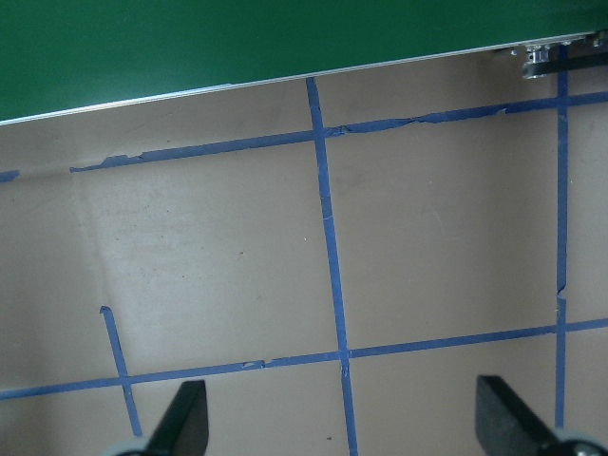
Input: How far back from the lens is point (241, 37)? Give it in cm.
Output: 34
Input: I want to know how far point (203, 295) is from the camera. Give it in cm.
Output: 47
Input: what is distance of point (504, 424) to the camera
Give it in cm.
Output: 12
